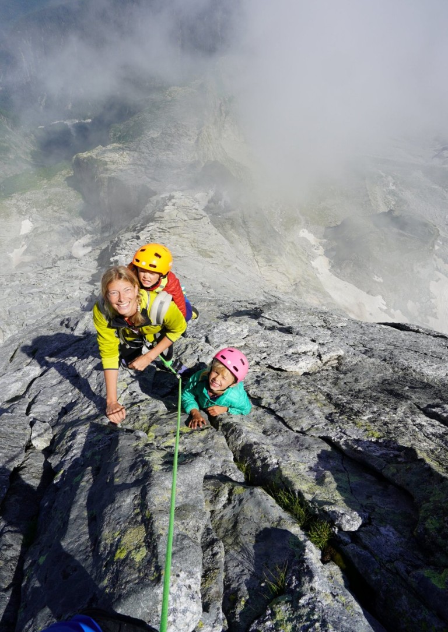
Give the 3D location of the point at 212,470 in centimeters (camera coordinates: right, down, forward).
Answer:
(-17, 231, 479)

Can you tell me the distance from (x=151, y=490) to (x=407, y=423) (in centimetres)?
459

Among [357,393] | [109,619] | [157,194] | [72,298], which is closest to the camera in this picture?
[109,619]

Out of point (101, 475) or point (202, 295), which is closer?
point (101, 475)

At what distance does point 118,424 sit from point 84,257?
1238 inches

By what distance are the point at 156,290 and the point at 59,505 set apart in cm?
416

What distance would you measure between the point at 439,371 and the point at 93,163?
6939cm

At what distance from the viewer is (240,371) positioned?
5684 millimetres

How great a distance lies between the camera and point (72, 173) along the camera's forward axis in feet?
240

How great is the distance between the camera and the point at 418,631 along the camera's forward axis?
9.17 ft

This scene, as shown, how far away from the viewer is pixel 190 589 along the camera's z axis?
296 centimetres

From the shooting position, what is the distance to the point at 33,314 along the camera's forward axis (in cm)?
1822

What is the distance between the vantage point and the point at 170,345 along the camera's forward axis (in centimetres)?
686

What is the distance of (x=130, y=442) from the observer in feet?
15.7

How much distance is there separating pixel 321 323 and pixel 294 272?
4127 centimetres

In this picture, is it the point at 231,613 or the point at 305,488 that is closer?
the point at 231,613

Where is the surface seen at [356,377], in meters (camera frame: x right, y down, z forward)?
(3.27, 1.52, 7.92)

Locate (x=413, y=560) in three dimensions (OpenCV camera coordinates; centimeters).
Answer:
(198, 255, 336)

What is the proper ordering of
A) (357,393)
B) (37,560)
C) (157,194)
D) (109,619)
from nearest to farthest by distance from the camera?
1. (109,619)
2. (37,560)
3. (357,393)
4. (157,194)

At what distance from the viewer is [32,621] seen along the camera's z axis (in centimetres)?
290

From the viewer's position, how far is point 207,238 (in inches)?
1326

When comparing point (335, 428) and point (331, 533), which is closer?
point (331, 533)

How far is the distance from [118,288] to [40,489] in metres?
3.30
